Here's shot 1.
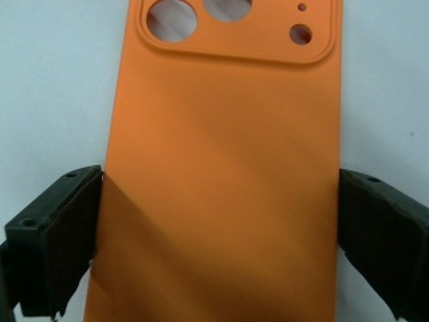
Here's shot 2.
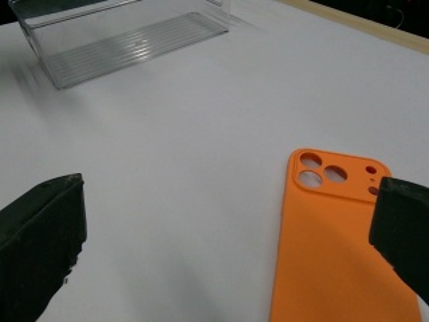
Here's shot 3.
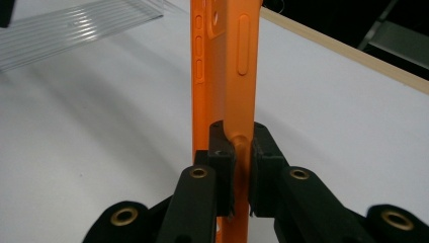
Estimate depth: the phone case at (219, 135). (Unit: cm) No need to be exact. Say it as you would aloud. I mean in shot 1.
eight centimetres

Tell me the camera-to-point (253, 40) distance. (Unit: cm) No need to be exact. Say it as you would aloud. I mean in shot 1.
nine centimetres

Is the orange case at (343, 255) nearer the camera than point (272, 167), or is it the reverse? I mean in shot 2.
the orange case at (343, 255)

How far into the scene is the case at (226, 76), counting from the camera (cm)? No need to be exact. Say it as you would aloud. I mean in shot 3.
seven centimetres

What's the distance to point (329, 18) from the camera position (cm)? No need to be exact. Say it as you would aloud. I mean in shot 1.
nine centimetres

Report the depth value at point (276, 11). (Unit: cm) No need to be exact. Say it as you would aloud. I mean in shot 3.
one hundred fifty centimetres

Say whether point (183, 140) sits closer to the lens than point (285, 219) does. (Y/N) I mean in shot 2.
N

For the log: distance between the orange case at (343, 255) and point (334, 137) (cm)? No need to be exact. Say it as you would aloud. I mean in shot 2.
twelve centimetres

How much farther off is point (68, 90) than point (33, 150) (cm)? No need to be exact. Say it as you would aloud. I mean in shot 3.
five centimetres

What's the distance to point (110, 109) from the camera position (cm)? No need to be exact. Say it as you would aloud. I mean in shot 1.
ten centimetres

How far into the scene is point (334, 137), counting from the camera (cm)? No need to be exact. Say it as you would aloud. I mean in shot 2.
twenty-six centimetres

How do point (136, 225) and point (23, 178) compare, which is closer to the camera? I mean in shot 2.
point (136, 225)

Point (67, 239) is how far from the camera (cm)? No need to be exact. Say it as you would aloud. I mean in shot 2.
seven centimetres

